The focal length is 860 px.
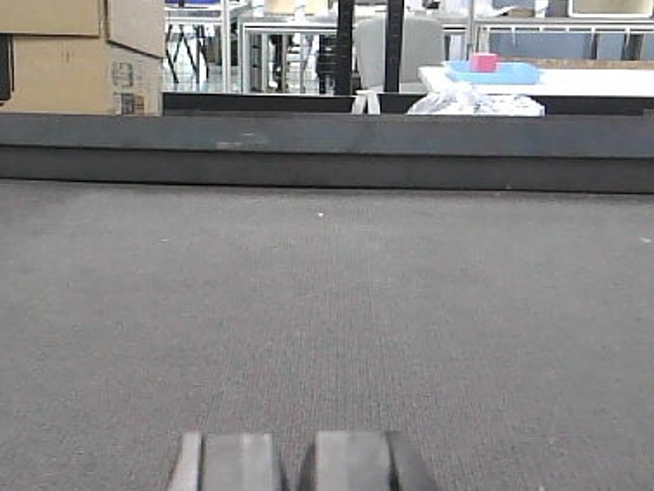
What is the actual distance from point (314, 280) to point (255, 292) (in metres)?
0.052

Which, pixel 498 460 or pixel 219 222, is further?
pixel 219 222

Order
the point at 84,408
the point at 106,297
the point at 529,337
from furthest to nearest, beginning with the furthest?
the point at 106,297
the point at 529,337
the point at 84,408

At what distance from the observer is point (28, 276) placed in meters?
0.667

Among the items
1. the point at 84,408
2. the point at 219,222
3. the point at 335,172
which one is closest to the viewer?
the point at 84,408

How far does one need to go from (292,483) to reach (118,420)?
0.102 meters

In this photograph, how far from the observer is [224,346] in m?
0.552

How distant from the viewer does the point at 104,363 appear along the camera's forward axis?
0.522 meters

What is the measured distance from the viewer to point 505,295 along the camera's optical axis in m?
0.649

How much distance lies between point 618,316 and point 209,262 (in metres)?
0.318

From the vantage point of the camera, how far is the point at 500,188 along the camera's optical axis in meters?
0.948

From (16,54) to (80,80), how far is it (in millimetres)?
75

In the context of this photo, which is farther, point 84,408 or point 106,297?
point 106,297

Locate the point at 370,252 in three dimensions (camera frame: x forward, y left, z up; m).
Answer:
(0.745, -0.037, -0.006)

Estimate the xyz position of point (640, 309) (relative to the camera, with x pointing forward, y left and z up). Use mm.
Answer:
(627, -223, -46)

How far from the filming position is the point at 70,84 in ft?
3.143

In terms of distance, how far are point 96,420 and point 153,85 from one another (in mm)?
780

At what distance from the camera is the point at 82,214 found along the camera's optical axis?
2.760 ft

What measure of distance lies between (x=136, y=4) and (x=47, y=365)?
0.628 meters

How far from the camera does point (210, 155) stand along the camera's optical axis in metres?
0.951

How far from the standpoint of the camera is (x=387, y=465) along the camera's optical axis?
106mm

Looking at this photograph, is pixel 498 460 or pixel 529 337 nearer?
pixel 498 460

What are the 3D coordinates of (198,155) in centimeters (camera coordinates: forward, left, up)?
(95.2, 14.3, 10.0)
